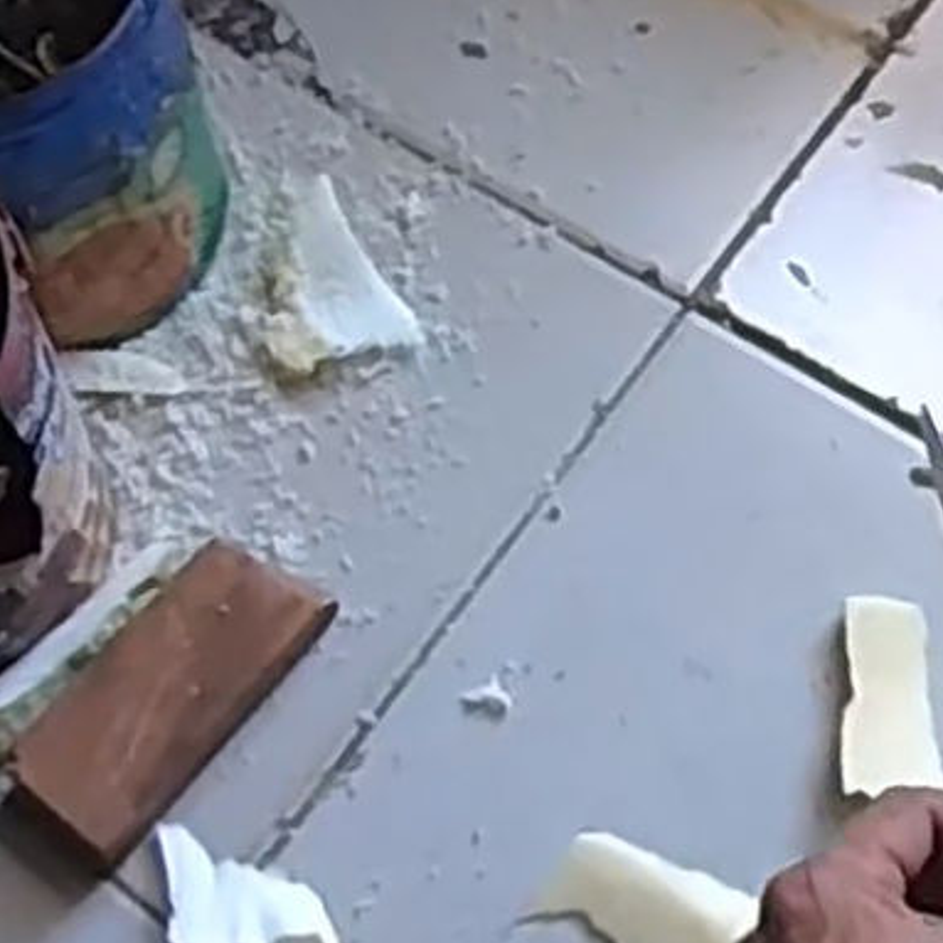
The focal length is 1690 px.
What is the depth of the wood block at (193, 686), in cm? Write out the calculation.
Edge pixels: (280, 568), (48, 825)
Physical span ≈ 11.9 cm
Span in the image = √((280 - 48)² + (825 - 568)²) = 346 px
Depth = focal length · physical span / span in the image = 1690 · 11.9 / 346 = 58.1 cm
